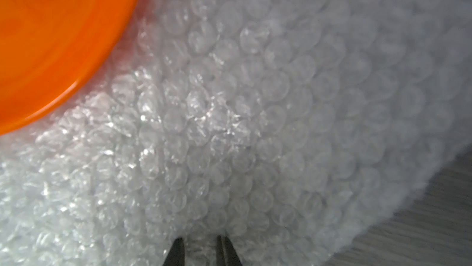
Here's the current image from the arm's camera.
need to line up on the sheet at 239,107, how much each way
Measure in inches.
0.4 inches right and 2.3 inches up.
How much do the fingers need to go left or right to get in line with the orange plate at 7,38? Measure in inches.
2.9 inches left.
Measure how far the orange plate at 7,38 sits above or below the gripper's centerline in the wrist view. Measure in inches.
Looks like 3.3 inches up.
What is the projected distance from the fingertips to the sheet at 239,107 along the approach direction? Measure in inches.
Approx. 0.6 inches.
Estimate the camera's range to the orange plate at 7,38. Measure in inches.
Its depth is about 2.8 inches.
